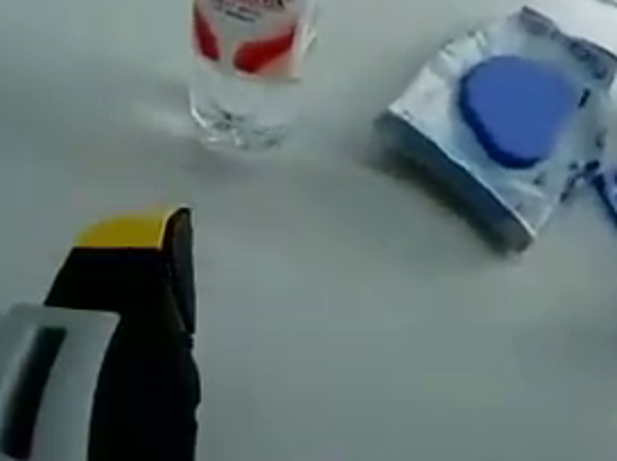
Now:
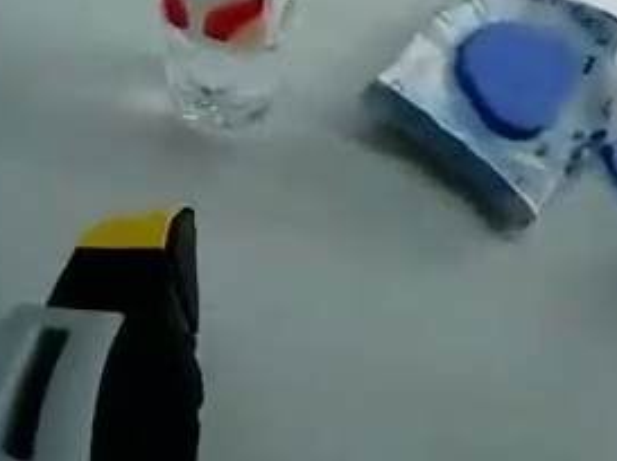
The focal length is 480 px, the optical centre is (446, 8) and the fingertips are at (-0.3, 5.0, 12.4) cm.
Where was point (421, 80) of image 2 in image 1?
[428, 110]
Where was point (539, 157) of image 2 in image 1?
[536, 185]
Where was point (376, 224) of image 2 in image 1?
[385, 245]
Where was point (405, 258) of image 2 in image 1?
[411, 278]
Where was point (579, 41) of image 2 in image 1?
[576, 75]
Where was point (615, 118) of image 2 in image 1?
[608, 150]
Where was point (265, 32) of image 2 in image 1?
[291, 67]
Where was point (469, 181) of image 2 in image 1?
[471, 206]
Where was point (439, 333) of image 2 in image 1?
[441, 348]
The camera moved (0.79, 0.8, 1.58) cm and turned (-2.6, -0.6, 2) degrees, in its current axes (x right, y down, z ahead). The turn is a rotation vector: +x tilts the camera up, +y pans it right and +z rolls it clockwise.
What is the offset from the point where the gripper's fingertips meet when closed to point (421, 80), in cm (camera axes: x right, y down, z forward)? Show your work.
Match in image 1: (428, 110)
Lens distortion: small
With the camera's turn undone = (428, 110) rotated by (2.6, 0.6, -2) degrees = (436, 88)
Parallax in x = 436 - 421 = 15 px
Pixels from centre = 436 - 446 = -10 px
Depth = (focal length * move right - pixels from centre * move ahead) / parallax = (480 * 0.79 - (-10) * 1.58) / 15 = (379.2 - (-15.8)) / 15 = 395 / 15 = 26.3 cm
Right of the camera = (x - centre x) * depth / focal length = (421 - 446) * 26.3 / 480 = -1.4 cm
Down from the camera = (y - centre y) * depth / focal length = (80 - 8) * 26.3 / 480 = 3.9 cm
From the fingertips = (right, down, depth) - fingertips = (-1.4, 3.9, 26.3) - (-0.3, 5.0, 12.4) = (-1.1, -1.1, 13.9) cm
Between the fingers? no
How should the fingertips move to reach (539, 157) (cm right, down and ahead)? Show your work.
Match in image 1: (536, 185)
Lens distortion: small
With the camera's turn undone = (536, 185) rotated by (2.6, 0.6, -2) degrees = (545, 158)
Parallax in x = 545 - 539 = 6 px, too small to triangulate
Estimated depth ≈ 24.5 cm
Right of the camera ≈ 5.0 cm
Down from the camera ≈ 8.0 cm
From the fingertips = (right, down, depth) - fingertips = (5.0, 8.0, 24.5) - (-0.3, 5.0, 12.4) = (5.3, 3.0, 12.1) cm
Between the fingers? no
